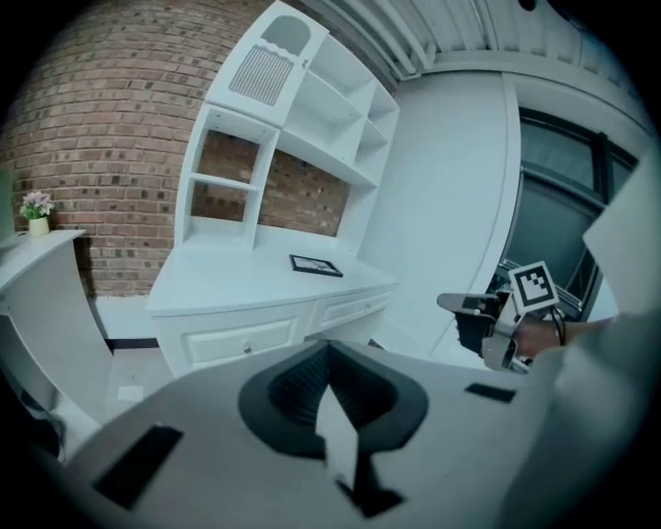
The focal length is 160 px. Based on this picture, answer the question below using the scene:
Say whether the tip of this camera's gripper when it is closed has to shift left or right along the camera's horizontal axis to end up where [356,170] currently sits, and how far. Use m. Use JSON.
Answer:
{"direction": "right", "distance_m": 0.147}

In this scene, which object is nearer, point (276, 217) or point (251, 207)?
point (251, 207)

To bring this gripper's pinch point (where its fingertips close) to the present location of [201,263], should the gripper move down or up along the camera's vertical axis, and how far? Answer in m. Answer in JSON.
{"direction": "up", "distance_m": 0.056}

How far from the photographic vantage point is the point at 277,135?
48.0 cm

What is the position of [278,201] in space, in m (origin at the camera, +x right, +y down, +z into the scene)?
(-0.314, -0.389, 0.901)

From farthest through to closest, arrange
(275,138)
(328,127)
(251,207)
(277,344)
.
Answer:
(328,127) > (251,207) > (275,138) > (277,344)

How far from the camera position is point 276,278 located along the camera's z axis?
449 mm

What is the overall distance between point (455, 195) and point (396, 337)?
1.148 metres

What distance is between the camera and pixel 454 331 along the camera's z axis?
0.849 m

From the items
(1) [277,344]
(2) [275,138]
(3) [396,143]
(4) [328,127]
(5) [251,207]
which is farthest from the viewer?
(3) [396,143]

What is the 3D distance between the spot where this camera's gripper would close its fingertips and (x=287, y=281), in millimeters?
370

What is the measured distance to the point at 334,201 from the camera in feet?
3.855

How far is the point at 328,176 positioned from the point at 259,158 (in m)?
0.578

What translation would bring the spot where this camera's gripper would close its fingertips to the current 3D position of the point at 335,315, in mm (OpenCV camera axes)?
(13, 129, 433)

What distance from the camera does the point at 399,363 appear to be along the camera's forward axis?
0.070m

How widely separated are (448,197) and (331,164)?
32.50 inches

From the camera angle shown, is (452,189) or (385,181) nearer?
(452,189)

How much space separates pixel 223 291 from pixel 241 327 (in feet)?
0.293

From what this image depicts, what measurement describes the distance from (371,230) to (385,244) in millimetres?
187

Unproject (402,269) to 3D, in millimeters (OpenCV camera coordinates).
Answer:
(554, 33, 1119)

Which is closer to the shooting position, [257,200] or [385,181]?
[257,200]

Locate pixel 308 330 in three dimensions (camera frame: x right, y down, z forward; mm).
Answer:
(-67, 209, 475)

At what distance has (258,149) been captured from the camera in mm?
624

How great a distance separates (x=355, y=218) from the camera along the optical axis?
1.084m

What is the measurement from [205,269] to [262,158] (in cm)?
49.9

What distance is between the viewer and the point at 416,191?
1022mm

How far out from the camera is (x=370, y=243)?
132.0cm
